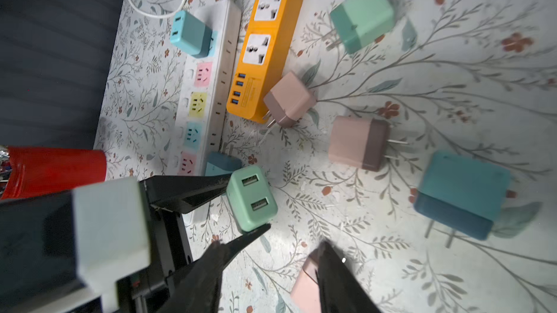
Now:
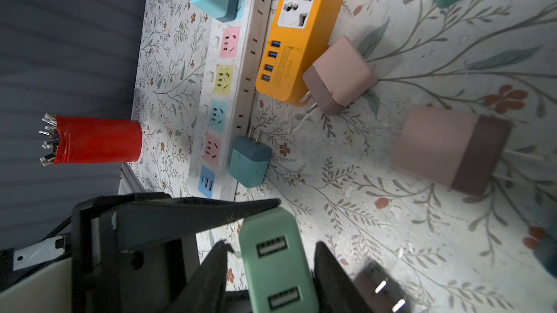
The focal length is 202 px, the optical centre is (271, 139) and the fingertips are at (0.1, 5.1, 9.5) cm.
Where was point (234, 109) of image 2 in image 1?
[208, 128]
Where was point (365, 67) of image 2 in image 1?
[306, 92]
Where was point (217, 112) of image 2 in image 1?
[192, 132]
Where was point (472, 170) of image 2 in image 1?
[371, 153]
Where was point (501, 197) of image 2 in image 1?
[394, 172]
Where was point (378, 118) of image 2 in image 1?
[319, 128]
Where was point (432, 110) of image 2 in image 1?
[347, 118]
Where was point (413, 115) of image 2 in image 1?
[337, 122]
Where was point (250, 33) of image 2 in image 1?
[220, 67]
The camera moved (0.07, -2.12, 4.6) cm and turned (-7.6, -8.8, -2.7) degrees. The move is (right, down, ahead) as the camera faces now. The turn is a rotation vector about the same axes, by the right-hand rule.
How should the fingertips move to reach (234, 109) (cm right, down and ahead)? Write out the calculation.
Same point in image 1: (208, 128)
Lens distortion: small
With the camera's turn undone = (208, 128) rotated by (7.6, 8.8, 2.7) degrees = (241, 99)
Shift in y = 99 − 109 = -10 px
Pixels from centre = 99 − 139 = -40 px
Depth = (focal length × move down − pixels from centre × move ahead) / shift = (202 × (-2.12) − (-40) × 4.6) / (-10) = (-428.24 − (-184)) / (-10) = -244.24 / (-10) = 24.4 cm
Right of the camera ≈ -4.5 cm
Down from the camera ≈ -3.4 cm
Offset = (right, down, depth) − fingertips = (-4.5, -3.4, 24.4) − (0.1, 5.1, 9.5) = (-4.6, -8.5, 14.9) cm
If I closed now, would that point be between the fingertips? no
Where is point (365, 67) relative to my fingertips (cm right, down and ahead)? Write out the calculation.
Same point in image 1: (306, 92)
Lens distortion: small
With the camera's turn undone = (306, 92) rotated by (7.6, 8.8, 2.7) degrees = (344, 63)
Shift in x = 344 − 365 = -21 px
Pixels from centre = 344 − 271 = 73 px
Depth = (focal length × move right − pixels from centre × move ahead) / shift = (202 × 0.07 − 73 × 4.6) / (-21) = (14.14 − 335.8) / (-21) = -321.66 / (-21) = 15.3 cm
Right of the camera ≈ 7.1 cm
Down from the camera ≈ -5.1 cm
Offset = (right, down, depth) − fingertips = (7.1, -5.1, 15.3) − (0.1, 5.1, 9.5) = (7.0, -10.2, 5.8) cm
If I closed now, would that point be between the fingertips? no
